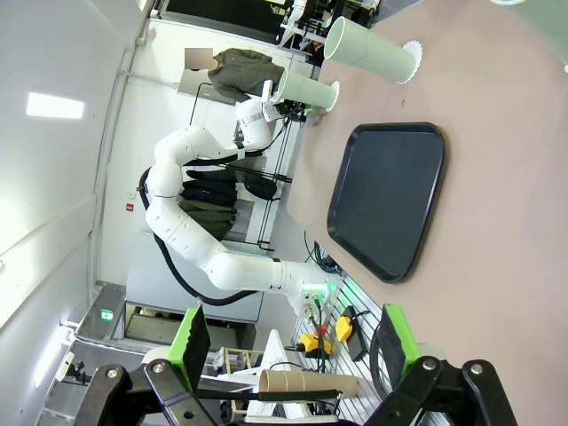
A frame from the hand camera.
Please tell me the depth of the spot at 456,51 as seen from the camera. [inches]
16.2 inches
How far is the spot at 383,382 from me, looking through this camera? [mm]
658 millimeters
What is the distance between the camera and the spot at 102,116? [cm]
341.6 centimeters
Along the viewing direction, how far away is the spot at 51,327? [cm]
287.4 centimeters
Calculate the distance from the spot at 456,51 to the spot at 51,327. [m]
4.120 meters
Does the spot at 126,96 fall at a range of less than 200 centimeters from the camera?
no
